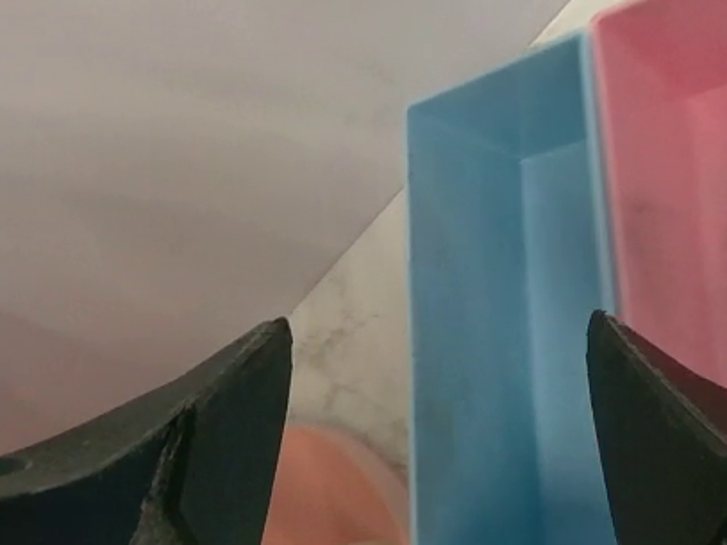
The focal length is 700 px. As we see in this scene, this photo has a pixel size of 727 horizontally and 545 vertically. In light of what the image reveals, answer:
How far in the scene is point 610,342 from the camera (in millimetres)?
126

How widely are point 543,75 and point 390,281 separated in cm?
13.4

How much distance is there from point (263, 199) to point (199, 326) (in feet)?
0.282

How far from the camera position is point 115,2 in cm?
21.9

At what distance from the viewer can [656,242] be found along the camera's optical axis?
20.8 cm

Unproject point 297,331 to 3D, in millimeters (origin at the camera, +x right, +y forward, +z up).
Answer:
(-34, 375, -31)

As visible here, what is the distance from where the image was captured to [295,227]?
33.2cm

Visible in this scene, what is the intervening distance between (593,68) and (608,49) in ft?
0.033

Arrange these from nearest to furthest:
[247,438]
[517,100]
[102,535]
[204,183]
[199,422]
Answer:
[102,535], [199,422], [247,438], [517,100], [204,183]

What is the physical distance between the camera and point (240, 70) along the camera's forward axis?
0.255 meters

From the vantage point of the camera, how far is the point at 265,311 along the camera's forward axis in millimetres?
373

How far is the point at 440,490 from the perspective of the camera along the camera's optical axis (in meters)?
0.228

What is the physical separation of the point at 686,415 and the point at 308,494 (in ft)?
0.799

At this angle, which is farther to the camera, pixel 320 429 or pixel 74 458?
pixel 320 429

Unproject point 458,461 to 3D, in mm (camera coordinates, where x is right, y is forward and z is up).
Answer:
(32, 235, -63)

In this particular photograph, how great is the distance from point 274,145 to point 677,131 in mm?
156

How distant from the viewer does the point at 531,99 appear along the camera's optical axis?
0.805 ft

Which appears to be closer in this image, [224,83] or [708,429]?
[708,429]

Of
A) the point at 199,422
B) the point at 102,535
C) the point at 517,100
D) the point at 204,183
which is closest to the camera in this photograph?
the point at 102,535

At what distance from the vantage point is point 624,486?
117 mm

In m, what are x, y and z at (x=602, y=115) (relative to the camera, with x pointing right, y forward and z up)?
(0.070, 0.197, 0.046)

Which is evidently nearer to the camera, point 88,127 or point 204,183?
point 88,127

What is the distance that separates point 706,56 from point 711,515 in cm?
18.7
